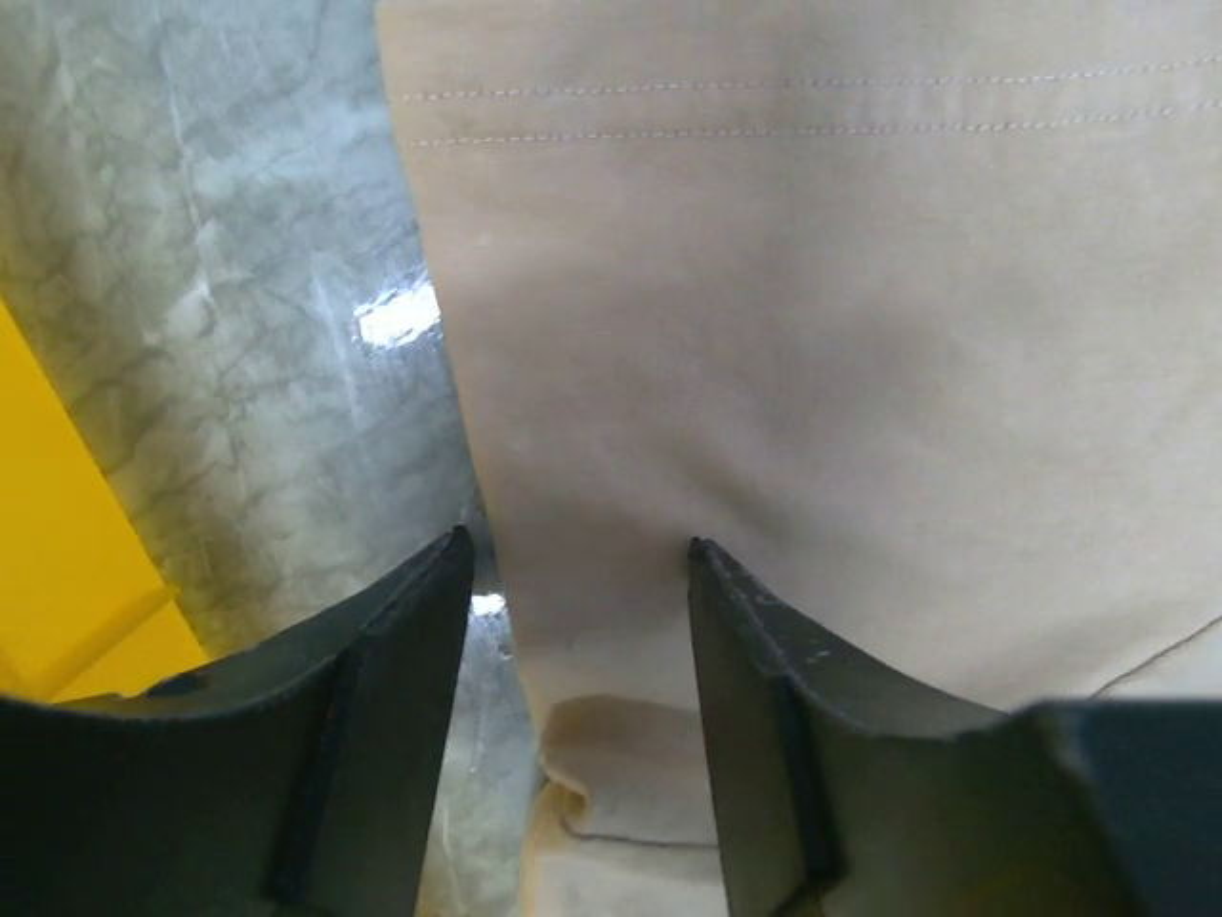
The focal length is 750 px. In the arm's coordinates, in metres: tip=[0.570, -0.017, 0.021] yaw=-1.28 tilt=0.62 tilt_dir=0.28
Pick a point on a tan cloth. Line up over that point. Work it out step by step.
Tan cloth: pixel (833, 287)
Spot straight below the gripper: (579, 546)
Offset right in the image ≈ 0.048 m
Offset up in the image ≈ 0.051 m
Image right, in the arm's axes = (cos(yaw), sin(yaw)) = (cos(-1.28), sin(-1.28)) = (0.287, -0.958)
Image up, in the arm's axes = (-sin(yaw), cos(yaw)) = (0.958, 0.287)
Move = offset right · image right + offset up · image up = 0.048 · (0.287, -0.958) + 0.051 · (0.958, 0.287) = (0.063, -0.031) m
New position = tip + move = (0.570, -0.017) + (0.063, -0.031) = (0.633, -0.048) m
Distance to move = √(0.063² + (-0.031)²) = 0.070 m
Lined up already (within 0.02 m)? 0.070 ≥ 0.02, so no
